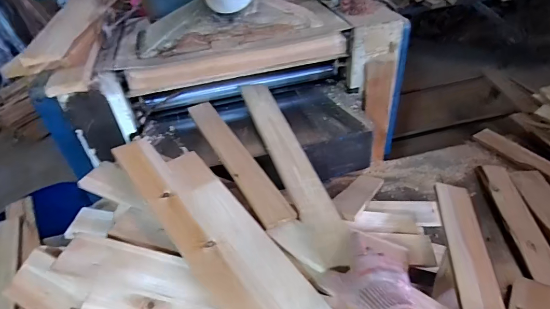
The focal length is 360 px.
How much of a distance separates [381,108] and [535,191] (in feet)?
1.512

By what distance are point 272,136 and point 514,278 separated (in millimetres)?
609

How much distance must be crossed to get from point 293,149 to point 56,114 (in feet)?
1.725

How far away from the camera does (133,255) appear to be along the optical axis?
1.820 feet

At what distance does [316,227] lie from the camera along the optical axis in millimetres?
622

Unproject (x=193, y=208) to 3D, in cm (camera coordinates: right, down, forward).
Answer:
(-14.3, 9.5, 62.1)

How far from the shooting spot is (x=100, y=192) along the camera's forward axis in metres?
0.662

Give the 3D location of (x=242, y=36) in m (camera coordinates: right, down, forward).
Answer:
(-0.074, -0.268, 0.807)

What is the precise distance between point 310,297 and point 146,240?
0.281 m

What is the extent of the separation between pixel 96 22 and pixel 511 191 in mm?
1148

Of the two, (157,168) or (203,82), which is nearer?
(157,168)

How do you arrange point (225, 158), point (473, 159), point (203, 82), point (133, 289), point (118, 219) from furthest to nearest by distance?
point (473, 159) → point (203, 82) → point (225, 158) → point (118, 219) → point (133, 289)

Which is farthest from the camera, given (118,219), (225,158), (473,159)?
(473,159)

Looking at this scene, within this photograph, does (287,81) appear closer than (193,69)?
No

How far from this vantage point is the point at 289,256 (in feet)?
1.938

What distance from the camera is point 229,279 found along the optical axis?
0.545m

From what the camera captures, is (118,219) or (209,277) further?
(118,219)

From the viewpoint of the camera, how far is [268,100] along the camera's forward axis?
0.876 m

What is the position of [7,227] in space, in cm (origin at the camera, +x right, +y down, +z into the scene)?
(-72.3, 19.7, 95.8)

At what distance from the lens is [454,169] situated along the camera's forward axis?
1068 mm

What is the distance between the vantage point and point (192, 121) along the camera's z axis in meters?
0.888

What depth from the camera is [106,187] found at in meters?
0.665

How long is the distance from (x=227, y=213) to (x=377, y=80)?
1.772ft
